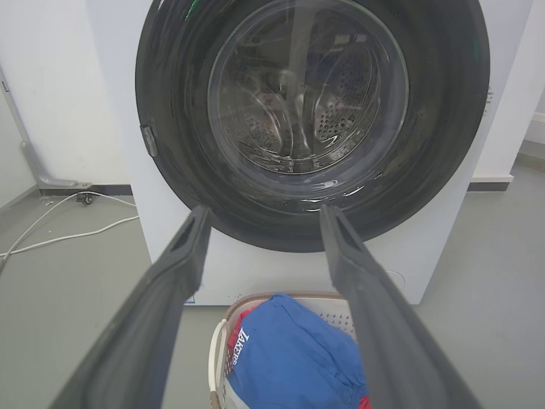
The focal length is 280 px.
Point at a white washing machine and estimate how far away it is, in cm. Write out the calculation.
Location: (298, 104)
Endpoints: (123, 152), (479, 152)
Size in pixels = 479 - 123 = 356 px
Physical size: about 59.4 cm
Depth = focal length * physical size / size in pixels = 280 * 59.4 / 356 = 46.7 cm
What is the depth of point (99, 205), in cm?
111.9
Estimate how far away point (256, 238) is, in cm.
50.2
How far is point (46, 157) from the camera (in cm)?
109.3
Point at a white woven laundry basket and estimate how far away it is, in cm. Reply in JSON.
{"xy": [326, 304], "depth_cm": 54.1}
